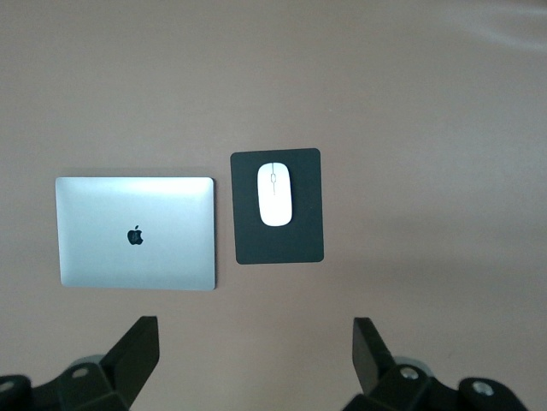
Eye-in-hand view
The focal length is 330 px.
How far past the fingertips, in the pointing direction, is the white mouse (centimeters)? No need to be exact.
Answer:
44 cm
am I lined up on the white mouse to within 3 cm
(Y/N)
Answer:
N
